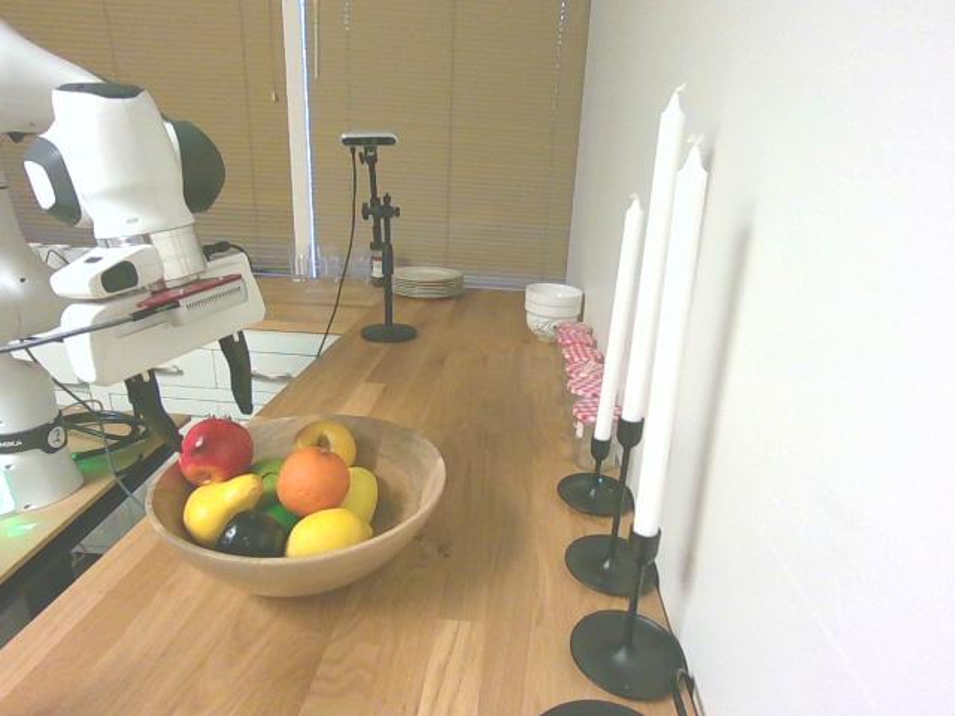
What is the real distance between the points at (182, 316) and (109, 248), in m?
0.09
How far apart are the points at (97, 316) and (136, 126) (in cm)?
16.9
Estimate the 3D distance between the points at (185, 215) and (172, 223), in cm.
2.0
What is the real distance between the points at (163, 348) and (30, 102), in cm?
35.5
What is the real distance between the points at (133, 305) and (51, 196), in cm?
12.9
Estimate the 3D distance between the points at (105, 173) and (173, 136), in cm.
13.6
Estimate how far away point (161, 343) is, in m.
0.57
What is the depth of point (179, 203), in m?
0.56
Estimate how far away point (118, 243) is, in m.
0.53
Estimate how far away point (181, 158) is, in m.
0.62
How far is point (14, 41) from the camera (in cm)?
65.2
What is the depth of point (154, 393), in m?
0.58
